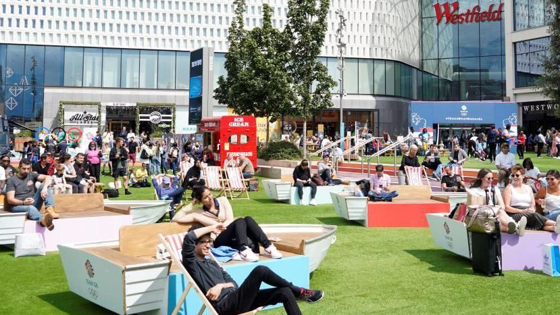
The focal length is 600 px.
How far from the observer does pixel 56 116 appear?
49982mm

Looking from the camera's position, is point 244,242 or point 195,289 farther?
point 244,242

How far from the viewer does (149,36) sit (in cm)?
5055

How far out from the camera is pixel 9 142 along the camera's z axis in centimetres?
2745

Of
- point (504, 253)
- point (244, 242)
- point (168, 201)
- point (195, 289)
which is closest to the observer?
point (195, 289)

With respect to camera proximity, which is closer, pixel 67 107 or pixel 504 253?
pixel 504 253

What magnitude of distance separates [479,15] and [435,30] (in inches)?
224

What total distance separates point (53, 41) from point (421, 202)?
1737 inches

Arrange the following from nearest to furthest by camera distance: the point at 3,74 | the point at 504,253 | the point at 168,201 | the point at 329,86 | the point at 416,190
the point at 504,253 → the point at 168,201 → the point at 416,190 → the point at 329,86 → the point at 3,74

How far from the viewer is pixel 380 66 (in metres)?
52.9

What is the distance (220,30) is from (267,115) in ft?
73.7

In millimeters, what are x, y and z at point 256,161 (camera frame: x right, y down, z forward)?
(-1026, 193, 26178)

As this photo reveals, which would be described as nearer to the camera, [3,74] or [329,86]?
[329,86]

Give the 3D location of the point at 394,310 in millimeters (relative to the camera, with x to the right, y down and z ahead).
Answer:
(1141, 1520, 5898)

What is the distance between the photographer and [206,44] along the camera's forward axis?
51001mm

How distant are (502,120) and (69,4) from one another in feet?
114

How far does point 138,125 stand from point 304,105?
24.1m

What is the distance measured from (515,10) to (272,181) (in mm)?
31328

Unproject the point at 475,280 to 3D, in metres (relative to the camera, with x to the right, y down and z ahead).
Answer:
(2.36, 1.49, 7.15)

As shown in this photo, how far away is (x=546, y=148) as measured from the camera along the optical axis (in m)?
34.4

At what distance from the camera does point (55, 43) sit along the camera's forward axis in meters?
49.4

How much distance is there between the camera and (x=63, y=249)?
6.29 metres

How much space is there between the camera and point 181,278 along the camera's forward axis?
5440mm
